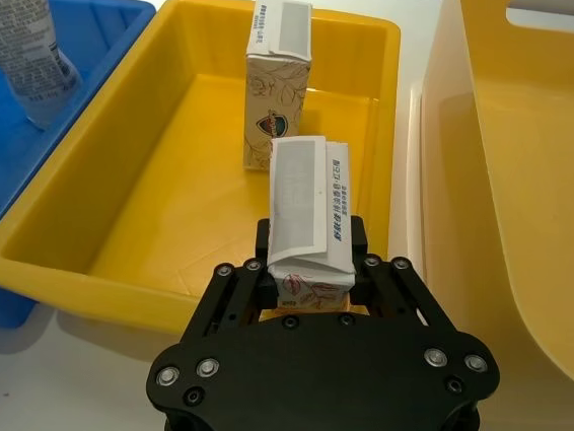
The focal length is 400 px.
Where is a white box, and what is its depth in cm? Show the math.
Pixel: (311, 269)
Edge pixels: (271, 223), (350, 223)
Size in the image = 350 - 271 = 79 px
Physical size ≈ 3.1 cm
Distance from the camera = focal length · physical size / size in the image = 400 · 3.1 / 79 = 15.7 cm
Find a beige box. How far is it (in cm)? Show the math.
Pixel: (280, 36)
Edge pixels: (246, 83), (306, 84)
Size in the image = √((306 - 246)² + (84 - 83)²) = 60 px
Physical size ≈ 3.2 cm
Distance from the camera = focal length · physical size / size in the image = 400 · 3.2 / 60 = 21.3 cm
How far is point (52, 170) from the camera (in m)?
0.20
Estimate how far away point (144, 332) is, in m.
0.22
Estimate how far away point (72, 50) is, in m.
0.32
